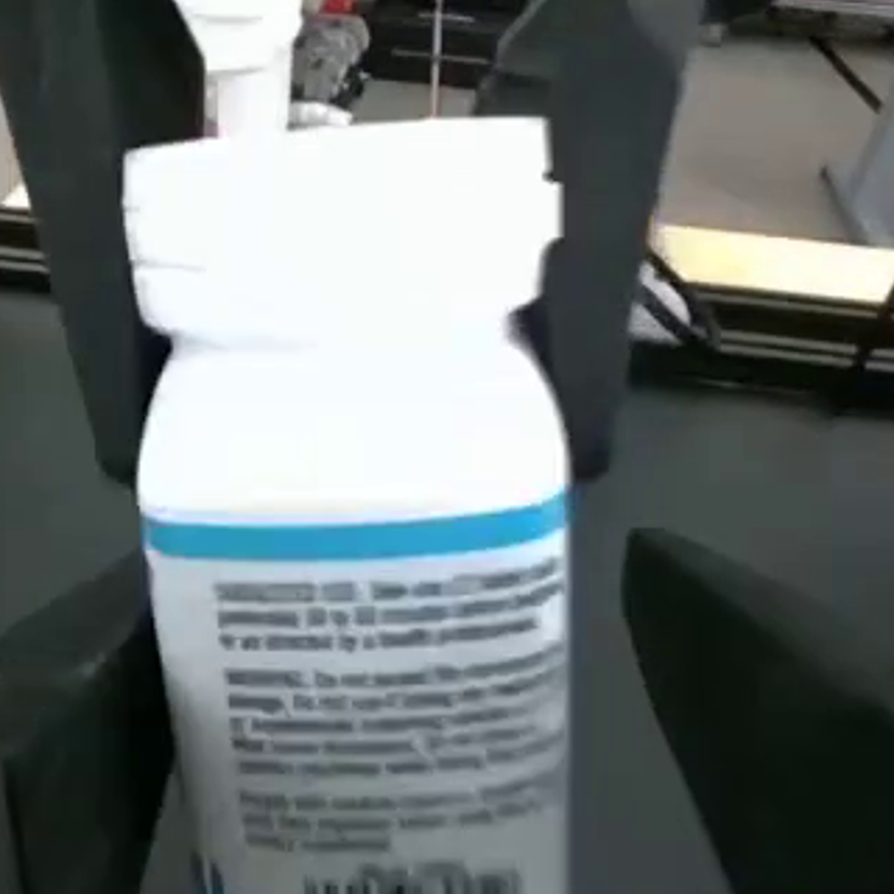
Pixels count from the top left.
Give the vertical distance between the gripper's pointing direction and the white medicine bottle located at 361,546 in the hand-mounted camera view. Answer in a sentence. Moving 2 cm up aligns it.
